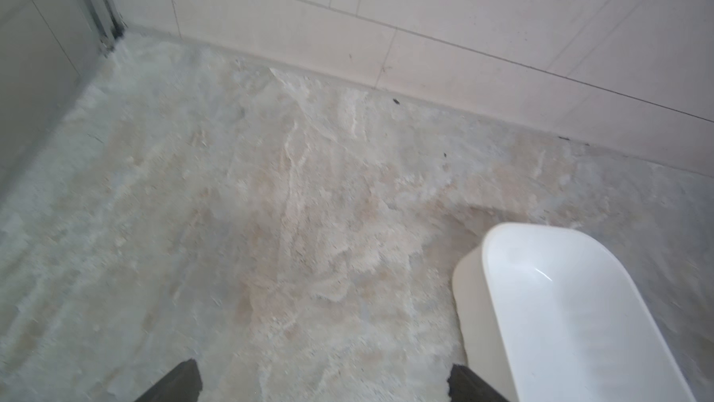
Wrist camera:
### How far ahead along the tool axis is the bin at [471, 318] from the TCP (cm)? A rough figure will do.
Approximately 12 cm

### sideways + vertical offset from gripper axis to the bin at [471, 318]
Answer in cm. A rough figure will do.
Right: 13 cm, then down: 11 cm

